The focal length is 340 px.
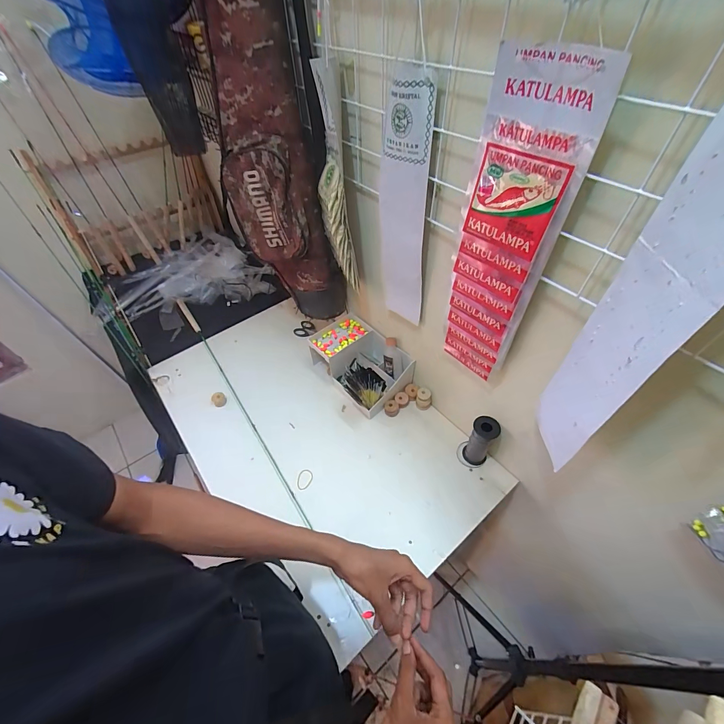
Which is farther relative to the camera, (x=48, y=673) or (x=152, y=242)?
(x=152, y=242)

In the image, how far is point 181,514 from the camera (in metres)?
0.378

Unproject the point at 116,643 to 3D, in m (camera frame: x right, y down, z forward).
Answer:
(-0.163, 0.187, 0.224)

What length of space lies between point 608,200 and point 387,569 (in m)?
0.488

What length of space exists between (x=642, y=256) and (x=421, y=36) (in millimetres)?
377

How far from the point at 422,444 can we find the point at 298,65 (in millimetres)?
760

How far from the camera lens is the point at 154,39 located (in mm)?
640

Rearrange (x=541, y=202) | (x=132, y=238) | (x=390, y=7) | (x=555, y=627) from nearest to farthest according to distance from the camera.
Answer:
(x=541, y=202)
(x=390, y=7)
(x=555, y=627)
(x=132, y=238)

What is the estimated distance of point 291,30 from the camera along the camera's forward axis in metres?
0.553

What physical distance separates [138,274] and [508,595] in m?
1.544

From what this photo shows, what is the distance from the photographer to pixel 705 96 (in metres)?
0.256

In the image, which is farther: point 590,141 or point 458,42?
point 458,42

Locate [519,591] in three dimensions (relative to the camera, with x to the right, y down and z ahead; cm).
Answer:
(45.4, 66.2, 97.2)

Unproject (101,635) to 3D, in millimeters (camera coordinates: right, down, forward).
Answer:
(-169, 177, 219)

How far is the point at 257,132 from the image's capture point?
0.587 m

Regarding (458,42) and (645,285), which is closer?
(645,285)

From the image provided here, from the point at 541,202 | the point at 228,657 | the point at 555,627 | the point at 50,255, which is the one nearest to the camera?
the point at 228,657

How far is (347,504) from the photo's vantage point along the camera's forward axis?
2.151 ft

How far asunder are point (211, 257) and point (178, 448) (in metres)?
0.612

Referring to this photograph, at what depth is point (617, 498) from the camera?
515mm

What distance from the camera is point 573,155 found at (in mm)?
320

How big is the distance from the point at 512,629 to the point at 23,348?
1857 millimetres

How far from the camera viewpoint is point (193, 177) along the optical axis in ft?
3.802
